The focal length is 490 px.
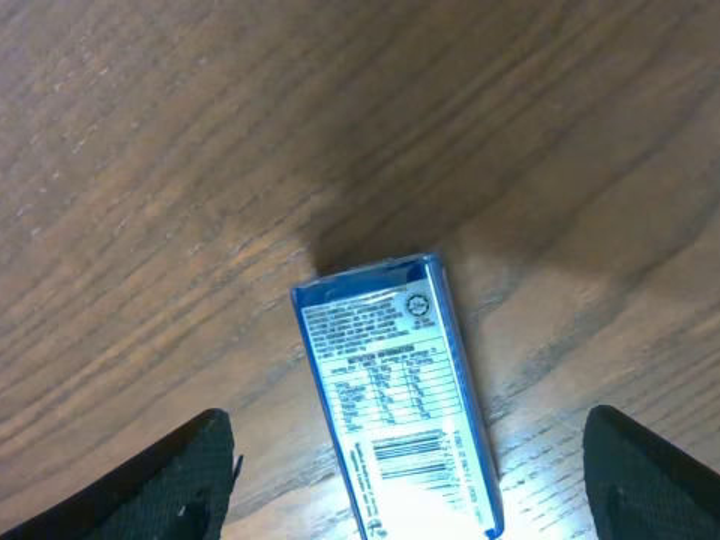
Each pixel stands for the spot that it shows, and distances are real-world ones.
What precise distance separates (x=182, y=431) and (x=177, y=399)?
87 millimetres

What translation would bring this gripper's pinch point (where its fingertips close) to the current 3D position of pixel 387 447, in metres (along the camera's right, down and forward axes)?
(-0.001, 0.011, 0.030)

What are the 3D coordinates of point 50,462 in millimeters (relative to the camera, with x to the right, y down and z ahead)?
(-108, 68, 180)

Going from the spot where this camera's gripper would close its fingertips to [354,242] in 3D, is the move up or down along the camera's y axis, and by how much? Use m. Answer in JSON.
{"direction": "up", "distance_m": 0.043}

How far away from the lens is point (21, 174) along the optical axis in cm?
16.8

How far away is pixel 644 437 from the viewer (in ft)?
0.248

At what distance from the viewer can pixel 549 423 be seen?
0.137 m

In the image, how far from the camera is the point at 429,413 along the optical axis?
12.1 centimetres

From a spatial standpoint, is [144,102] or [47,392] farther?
[47,392]

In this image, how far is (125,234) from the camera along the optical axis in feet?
0.532

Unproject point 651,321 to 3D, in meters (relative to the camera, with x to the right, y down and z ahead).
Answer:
(0.080, 0.014, 0.127)

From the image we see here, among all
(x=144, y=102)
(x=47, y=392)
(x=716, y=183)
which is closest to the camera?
(x=716, y=183)

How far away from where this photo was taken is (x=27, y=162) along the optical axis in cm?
16.7

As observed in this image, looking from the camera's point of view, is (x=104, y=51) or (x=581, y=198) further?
(x=104, y=51)

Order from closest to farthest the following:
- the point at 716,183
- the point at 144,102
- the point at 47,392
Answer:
the point at 716,183
the point at 144,102
the point at 47,392

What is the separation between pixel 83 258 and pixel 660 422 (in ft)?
0.606

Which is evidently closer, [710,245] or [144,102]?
[710,245]

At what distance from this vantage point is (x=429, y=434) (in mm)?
122

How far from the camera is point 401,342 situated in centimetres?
12.0

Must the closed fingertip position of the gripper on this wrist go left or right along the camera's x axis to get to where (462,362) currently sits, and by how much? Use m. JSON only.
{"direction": "right", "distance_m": 0.018}

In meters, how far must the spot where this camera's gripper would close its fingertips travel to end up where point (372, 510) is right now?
0.045

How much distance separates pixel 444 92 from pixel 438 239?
0.041 metres

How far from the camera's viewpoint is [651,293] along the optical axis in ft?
0.414

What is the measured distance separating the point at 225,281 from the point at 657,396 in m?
0.131

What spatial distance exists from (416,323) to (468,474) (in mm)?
41

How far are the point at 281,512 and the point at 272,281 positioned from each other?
0.076 meters

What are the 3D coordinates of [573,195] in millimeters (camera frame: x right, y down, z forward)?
(59, -20, 128)
